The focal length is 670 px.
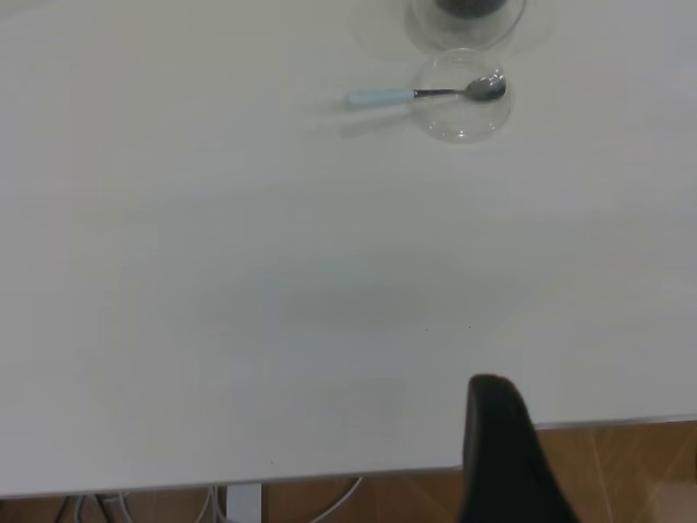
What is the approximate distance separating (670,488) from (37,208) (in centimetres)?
114.3

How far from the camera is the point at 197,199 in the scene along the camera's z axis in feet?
1.760

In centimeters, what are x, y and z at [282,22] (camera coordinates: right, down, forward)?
(-6.7, -22.6, 61.4)

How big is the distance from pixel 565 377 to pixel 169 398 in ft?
0.912

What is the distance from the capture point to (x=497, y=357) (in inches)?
18.79

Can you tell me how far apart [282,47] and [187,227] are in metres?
0.194

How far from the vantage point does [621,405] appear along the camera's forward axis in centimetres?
46.1

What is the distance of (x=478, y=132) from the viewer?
1.830 feet

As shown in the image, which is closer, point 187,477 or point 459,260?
point 187,477

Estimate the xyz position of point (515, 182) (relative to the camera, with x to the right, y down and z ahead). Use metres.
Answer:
(0.128, -0.070, 0.538)

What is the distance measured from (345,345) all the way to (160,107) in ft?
0.880

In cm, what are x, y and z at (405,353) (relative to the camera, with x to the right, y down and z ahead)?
(3.6, 6.1, 48.0)

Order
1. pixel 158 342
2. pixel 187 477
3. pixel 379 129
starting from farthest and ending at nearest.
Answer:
pixel 379 129 → pixel 158 342 → pixel 187 477

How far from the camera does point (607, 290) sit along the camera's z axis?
497 mm

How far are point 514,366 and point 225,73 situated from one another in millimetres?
351

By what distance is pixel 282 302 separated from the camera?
498mm

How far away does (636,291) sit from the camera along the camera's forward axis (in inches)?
19.55

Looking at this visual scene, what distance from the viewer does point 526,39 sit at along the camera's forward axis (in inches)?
23.61

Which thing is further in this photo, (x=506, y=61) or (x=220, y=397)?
(x=506, y=61)

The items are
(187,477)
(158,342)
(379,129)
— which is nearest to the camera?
(187,477)

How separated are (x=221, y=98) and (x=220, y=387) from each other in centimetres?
25.5

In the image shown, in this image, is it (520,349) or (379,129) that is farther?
(379,129)

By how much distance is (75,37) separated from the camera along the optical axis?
609mm
